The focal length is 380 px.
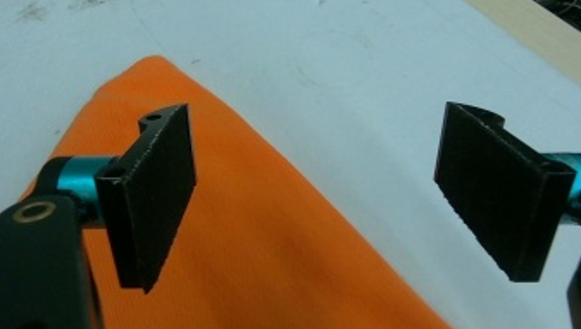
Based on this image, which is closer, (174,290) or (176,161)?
(176,161)

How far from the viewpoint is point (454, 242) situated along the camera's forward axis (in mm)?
190

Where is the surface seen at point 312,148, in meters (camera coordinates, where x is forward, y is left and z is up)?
(0.209, -0.012, 0.009)

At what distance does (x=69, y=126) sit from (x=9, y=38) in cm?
9.3

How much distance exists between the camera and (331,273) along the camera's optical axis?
17.3 centimetres

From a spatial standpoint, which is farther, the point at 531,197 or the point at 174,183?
the point at 174,183

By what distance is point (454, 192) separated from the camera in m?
0.110

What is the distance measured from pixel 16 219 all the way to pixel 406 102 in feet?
0.679

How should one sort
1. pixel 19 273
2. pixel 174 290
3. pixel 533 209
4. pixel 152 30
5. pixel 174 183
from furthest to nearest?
pixel 152 30 > pixel 174 290 > pixel 174 183 > pixel 533 209 > pixel 19 273

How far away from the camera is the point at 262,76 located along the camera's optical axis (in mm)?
231

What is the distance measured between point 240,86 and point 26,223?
0.564ft

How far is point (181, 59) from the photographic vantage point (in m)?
0.233

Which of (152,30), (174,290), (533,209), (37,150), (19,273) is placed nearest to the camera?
(19,273)

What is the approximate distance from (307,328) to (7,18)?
10.57 inches

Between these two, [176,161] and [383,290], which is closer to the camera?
[176,161]

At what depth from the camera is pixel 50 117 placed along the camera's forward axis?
208 millimetres

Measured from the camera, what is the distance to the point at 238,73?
231 millimetres

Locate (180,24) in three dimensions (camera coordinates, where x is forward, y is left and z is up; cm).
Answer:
(24.7, 7.4, 9.4)

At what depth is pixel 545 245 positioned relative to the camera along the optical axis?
81 mm

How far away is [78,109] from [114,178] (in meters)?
0.168

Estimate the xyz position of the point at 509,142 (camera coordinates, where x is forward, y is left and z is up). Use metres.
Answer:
(0.086, -0.050, 0.005)

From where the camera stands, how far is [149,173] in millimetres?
83

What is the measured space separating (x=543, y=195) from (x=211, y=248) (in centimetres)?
13.6
